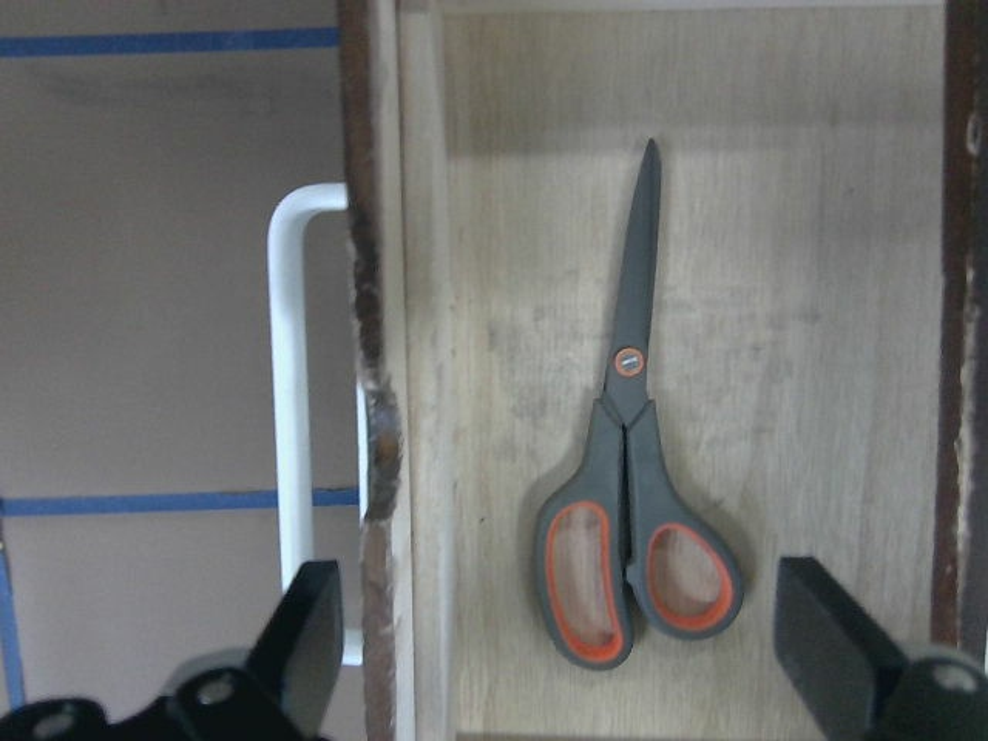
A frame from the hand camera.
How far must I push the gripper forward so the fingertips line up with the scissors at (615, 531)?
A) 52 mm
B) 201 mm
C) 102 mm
C)
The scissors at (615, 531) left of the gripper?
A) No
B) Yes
A)
